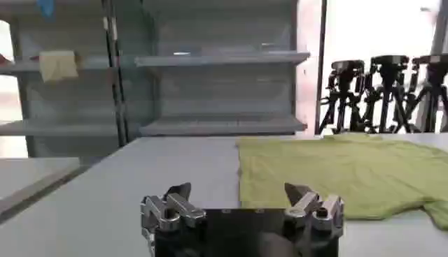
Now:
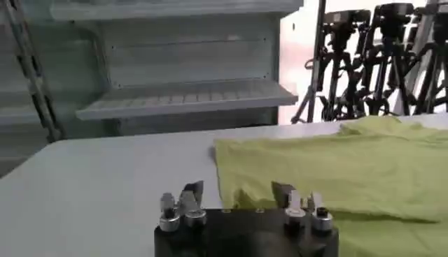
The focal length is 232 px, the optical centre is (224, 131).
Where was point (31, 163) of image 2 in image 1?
[130, 146]
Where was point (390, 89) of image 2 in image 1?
[397, 125]
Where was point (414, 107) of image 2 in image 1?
hidden
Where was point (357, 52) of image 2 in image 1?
[355, 91]
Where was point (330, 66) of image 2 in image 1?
[337, 103]
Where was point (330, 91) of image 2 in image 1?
[337, 122]
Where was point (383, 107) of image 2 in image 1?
hidden
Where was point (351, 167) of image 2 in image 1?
[319, 153]
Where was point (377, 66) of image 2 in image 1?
[379, 104]
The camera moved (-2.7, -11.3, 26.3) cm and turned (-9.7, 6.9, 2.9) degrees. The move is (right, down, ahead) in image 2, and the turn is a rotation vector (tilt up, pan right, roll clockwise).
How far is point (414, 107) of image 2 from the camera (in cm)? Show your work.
In image 1: hidden, so can't triangulate
Depth by eye ≈ 127.2 cm
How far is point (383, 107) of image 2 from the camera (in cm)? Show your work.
In image 1: hidden, so can't triangulate
Depth by eye ≈ 122.7 cm
